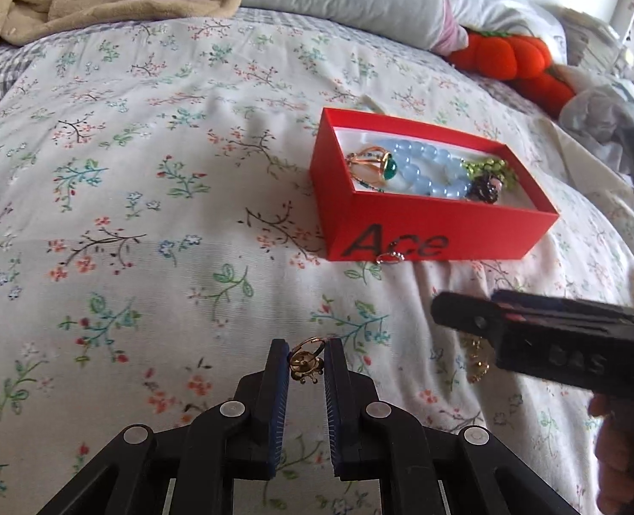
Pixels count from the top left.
Query: Need to know the nearer one: the spot at 212,362 or the spot at 415,283.
a: the spot at 212,362
b: the spot at 415,283
Result: a
Query: Need to know the nearer one: the spot at 457,51 or the spot at 403,508.
a: the spot at 403,508
b: the spot at 457,51
Result: a
Query: Need to know the nearer one: the spot at 290,98 or the spot at 159,296.
a: the spot at 159,296
b: the spot at 290,98
Result: a
Query: camera to the spot at 272,334 distance pls
a: 15.2 centimeters
b: 30.4 centimeters
Result: a
Query: The spot at 415,283 is how far from the spot at 159,296?
a: 15.4 centimeters
b: 7.9 centimeters
c: 4.1 centimeters
Result: a
